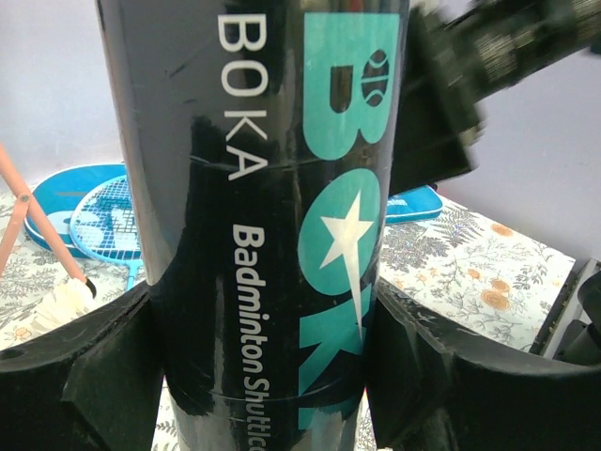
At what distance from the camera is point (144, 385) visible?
100 millimetres

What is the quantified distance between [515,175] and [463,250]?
0.200m

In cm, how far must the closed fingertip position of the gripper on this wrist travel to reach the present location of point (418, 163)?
15.8

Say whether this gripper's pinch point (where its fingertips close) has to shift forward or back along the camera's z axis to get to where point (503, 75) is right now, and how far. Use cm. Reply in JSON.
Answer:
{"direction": "forward", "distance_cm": 12.7}

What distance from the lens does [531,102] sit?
0.709m

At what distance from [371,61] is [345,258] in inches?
1.50

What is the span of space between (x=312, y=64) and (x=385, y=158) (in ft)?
0.092

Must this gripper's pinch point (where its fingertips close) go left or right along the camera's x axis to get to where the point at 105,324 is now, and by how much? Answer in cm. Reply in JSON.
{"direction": "left", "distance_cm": 3.3}

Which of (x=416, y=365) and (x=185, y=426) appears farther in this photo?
(x=185, y=426)

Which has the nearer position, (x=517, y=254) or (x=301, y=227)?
(x=301, y=227)

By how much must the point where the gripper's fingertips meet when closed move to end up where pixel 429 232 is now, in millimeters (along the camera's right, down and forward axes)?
(234, -8, 566)

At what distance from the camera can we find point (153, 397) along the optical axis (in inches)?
4.21

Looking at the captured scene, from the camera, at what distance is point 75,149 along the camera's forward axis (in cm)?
67.9

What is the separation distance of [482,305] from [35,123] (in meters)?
0.728

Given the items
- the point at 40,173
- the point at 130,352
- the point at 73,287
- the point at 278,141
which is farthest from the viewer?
the point at 40,173

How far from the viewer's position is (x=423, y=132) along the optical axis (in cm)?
25.4

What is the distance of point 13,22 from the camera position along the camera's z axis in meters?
0.531

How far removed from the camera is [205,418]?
10.1cm

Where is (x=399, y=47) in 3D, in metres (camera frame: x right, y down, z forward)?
(0.018, -0.033, 0.077)

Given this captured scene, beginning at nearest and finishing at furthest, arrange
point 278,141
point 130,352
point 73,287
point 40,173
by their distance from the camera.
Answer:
point 278,141 → point 130,352 → point 73,287 → point 40,173

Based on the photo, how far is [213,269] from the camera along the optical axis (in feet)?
0.261

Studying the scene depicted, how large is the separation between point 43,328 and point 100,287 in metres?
0.099

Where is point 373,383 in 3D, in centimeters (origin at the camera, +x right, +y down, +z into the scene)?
(2.1, 4.7, 12.0)

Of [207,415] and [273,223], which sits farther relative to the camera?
[207,415]

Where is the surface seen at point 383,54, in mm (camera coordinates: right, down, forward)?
(15, -30, 72)

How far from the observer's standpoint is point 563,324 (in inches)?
22.29

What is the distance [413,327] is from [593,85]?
0.742 metres
